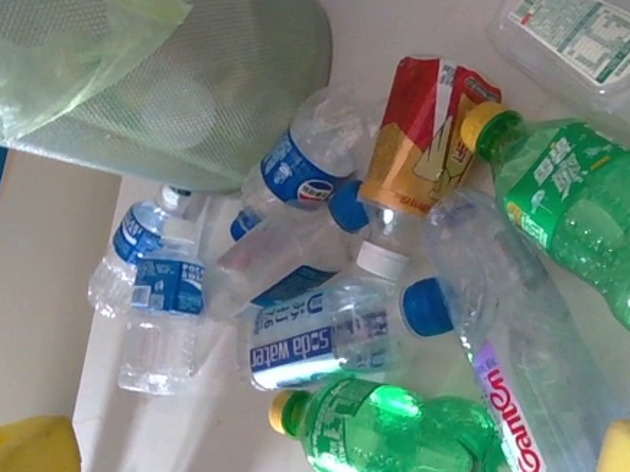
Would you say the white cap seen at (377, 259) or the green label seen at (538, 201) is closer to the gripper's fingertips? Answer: The green label
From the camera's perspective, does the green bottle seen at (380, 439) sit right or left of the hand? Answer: Right
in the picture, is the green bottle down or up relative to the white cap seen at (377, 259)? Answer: Down
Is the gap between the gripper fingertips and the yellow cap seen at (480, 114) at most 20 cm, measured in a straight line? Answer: No
